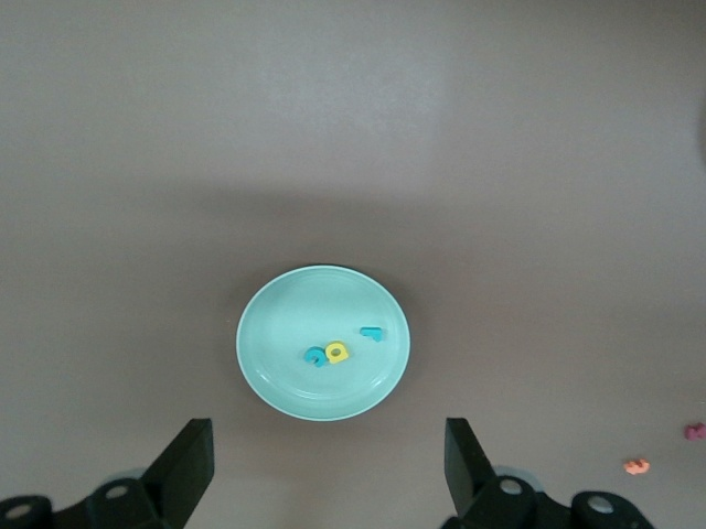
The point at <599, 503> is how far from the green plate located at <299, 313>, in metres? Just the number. 0.422
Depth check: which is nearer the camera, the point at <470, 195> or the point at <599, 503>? point at <599, 503>
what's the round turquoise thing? It's a plate.
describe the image A turquoise plate holding two small blue pieces and a yellow one sits on a plain grey surface, with a small orange piece and a pink piece off to the right and two black gripper fingers at the bottom.
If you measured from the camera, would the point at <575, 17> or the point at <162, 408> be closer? point at <575, 17>
